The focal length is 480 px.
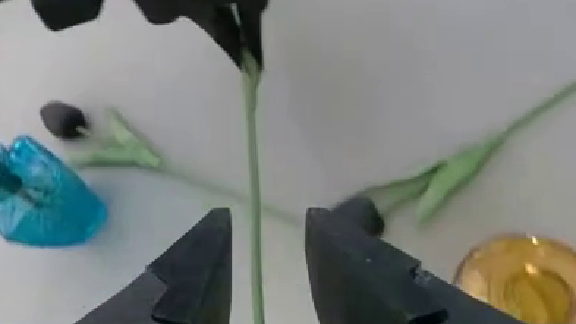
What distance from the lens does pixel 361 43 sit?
41.9 centimetres

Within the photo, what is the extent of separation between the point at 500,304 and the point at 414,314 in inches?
8.16

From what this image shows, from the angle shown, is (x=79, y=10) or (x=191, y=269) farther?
(x=79, y=10)

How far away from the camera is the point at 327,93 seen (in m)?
0.409

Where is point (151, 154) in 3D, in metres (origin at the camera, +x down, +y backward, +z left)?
(-0.007, -0.418, 0.123)

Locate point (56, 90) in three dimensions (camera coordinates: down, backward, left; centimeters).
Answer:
(-7.7, -48.4, 24.9)

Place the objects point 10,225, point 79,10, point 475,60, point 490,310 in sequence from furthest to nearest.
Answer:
point 475,60
point 10,225
point 79,10
point 490,310

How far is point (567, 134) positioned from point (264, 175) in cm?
22.1

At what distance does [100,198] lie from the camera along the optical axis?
0.424m

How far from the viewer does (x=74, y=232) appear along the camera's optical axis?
38.2 centimetres

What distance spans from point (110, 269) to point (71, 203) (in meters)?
0.074

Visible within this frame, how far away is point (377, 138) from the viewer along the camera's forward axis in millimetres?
387

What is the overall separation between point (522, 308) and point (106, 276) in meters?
0.311

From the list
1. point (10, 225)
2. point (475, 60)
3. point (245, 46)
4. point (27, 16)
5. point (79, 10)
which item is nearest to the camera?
point (79, 10)

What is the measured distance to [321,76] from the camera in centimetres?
41.7

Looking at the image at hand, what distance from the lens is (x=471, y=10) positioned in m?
0.407

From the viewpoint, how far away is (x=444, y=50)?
40.1cm

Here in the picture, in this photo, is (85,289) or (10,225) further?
(85,289)

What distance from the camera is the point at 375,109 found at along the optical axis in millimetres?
396

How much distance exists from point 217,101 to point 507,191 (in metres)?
0.243

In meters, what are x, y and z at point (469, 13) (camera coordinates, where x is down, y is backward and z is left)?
(-0.122, -0.406, -0.147)

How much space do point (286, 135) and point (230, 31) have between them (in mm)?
149
